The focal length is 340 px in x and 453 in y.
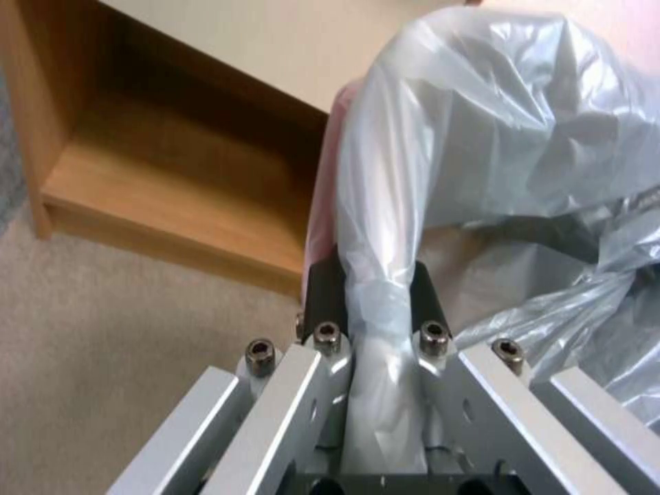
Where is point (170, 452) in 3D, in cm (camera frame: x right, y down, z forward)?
(-3.2, 3.1, 6.8)

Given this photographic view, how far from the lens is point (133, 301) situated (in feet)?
1.480

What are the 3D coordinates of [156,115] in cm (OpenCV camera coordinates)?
(-28.0, -16.1, 53.8)

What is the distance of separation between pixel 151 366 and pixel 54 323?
116 mm

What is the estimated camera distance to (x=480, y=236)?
0.605 ft

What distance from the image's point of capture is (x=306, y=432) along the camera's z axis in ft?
0.271

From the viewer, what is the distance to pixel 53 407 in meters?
0.363

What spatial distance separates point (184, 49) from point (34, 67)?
29.5 cm

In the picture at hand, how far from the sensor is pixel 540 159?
0.151 m

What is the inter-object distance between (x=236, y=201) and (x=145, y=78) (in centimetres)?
23.5

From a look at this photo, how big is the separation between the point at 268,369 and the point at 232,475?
0.035 m

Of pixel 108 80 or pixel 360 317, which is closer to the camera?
pixel 360 317

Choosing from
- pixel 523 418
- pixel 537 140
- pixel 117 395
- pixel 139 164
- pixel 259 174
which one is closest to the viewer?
pixel 523 418

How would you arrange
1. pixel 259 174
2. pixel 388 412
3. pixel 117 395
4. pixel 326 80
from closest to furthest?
1. pixel 388 412
2. pixel 326 80
3. pixel 117 395
4. pixel 259 174

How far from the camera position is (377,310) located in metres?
0.101

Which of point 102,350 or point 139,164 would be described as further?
point 139,164

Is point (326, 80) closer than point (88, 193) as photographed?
Yes

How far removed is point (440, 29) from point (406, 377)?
9.8 cm

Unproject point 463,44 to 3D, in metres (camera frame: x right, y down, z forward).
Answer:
(0.051, -0.059, 0.129)

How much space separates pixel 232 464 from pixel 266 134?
61.9cm

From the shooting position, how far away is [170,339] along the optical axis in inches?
17.70

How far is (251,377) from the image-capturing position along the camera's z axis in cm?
9.4

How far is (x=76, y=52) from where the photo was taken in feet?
1.359
